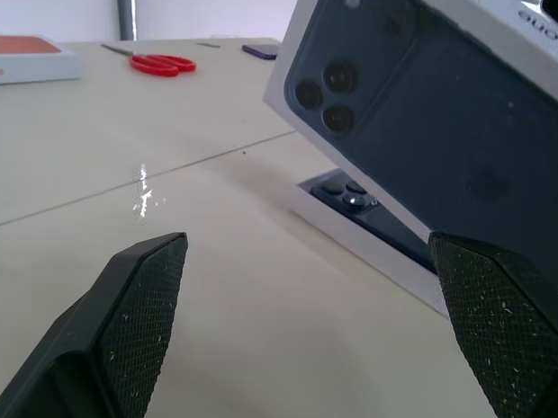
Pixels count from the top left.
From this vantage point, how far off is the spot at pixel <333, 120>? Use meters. Around 0.159 m.
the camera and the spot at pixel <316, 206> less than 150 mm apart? No.
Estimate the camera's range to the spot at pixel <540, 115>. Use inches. Around 4.4 in.
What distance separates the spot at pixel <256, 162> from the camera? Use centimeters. Around 30.1 cm.
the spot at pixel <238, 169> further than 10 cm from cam Yes.
